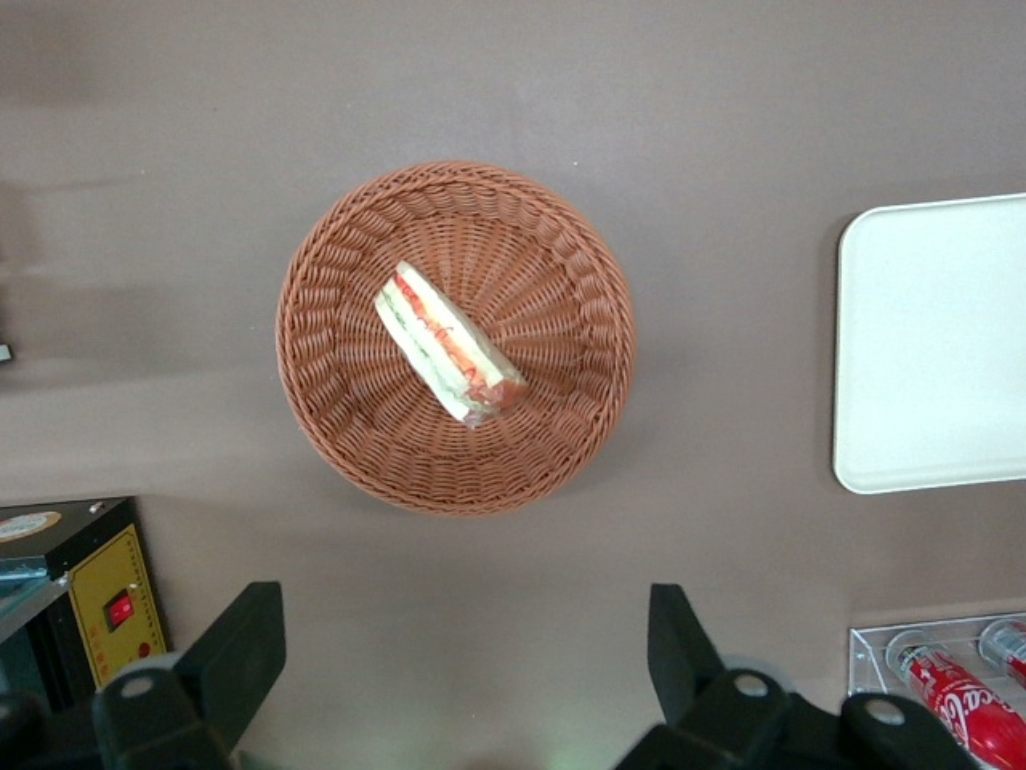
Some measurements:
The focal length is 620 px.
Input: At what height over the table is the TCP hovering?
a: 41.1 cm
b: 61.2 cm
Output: a
